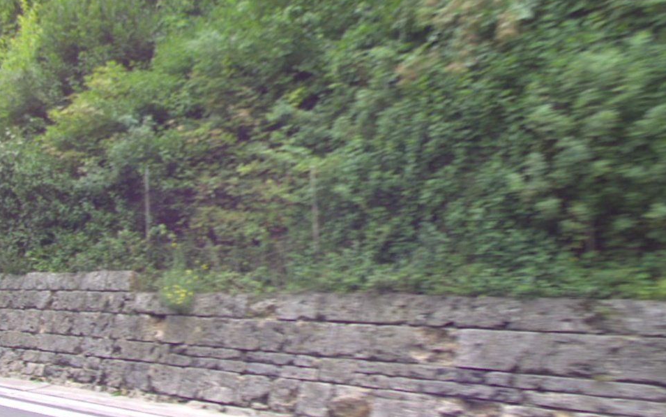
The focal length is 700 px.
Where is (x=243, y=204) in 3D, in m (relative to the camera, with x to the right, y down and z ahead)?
(-1.27, -0.06, 9.70)

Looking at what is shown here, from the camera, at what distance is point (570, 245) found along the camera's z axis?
6607 mm

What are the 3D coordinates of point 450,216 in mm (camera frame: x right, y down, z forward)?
(1198, 88, 7450)

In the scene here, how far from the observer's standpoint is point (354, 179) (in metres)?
8.06

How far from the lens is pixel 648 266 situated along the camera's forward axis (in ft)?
20.1

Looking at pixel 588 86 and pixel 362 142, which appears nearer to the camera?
pixel 588 86

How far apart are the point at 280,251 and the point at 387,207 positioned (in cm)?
158

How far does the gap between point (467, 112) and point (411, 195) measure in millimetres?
1018

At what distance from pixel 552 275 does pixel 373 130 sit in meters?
2.81

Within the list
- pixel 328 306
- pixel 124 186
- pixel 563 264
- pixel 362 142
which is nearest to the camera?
pixel 563 264

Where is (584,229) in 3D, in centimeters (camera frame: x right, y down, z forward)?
(232, 21, 685)

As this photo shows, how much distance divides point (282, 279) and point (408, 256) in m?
1.80

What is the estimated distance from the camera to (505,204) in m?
7.05

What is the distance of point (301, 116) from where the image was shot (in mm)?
9817

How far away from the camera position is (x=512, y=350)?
6375mm

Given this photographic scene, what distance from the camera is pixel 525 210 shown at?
23.0ft

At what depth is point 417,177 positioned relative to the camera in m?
7.68

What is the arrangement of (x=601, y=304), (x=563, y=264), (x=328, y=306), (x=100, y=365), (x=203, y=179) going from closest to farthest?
1. (x=601, y=304)
2. (x=563, y=264)
3. (x=328, y=306)
4. (x=100, y=365)
5. (x=203, y=179)

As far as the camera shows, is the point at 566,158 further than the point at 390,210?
No

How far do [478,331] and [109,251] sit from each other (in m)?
6.07

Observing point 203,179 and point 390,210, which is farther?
point 203,179

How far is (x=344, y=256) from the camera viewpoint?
7.95m

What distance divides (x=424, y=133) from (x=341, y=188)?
3.71ft
